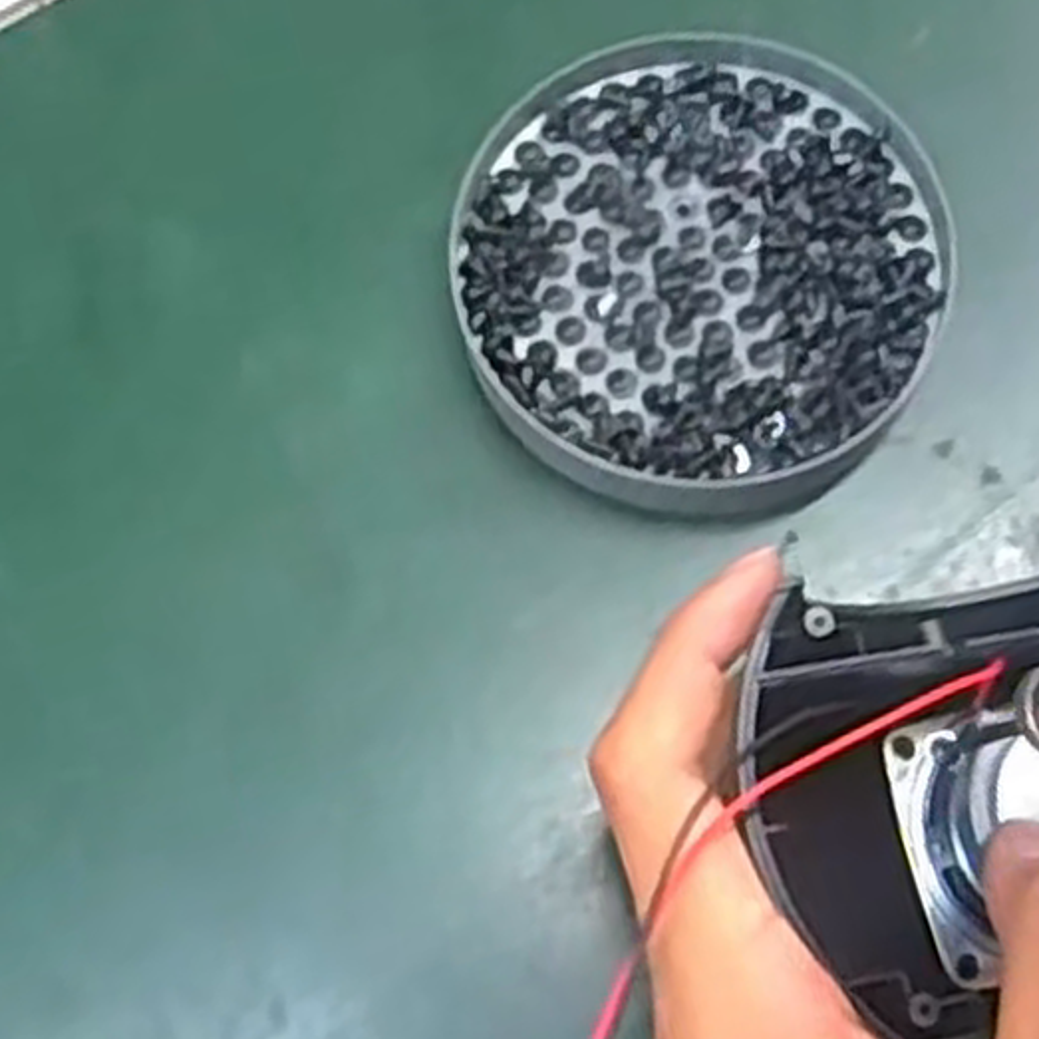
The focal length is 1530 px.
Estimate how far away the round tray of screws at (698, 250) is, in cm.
36.0
